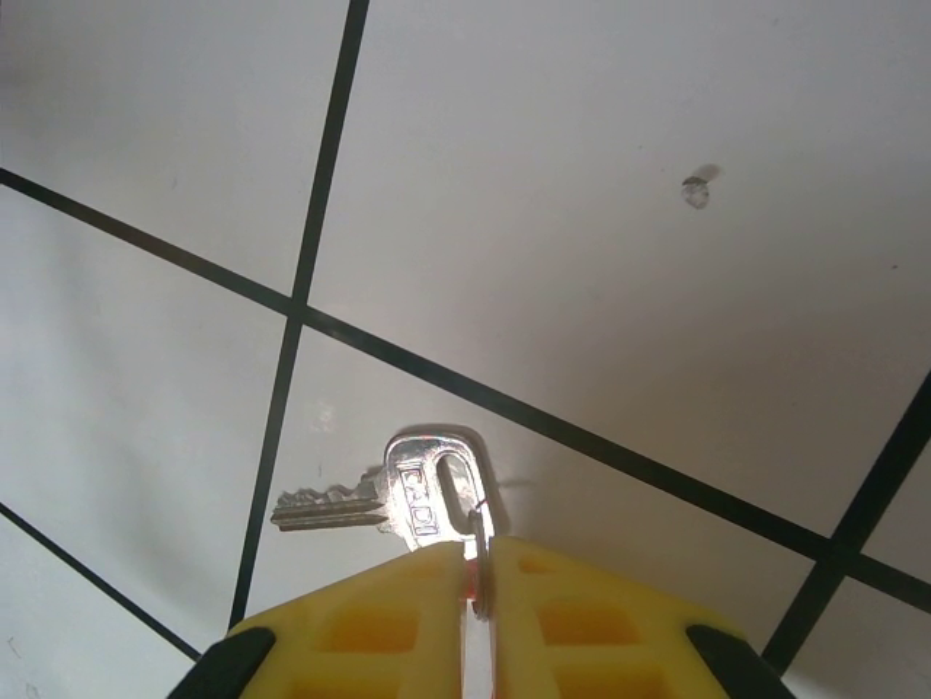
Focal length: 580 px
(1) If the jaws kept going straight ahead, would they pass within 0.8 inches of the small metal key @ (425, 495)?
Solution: Yes.
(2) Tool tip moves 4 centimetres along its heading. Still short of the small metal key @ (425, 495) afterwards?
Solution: No.
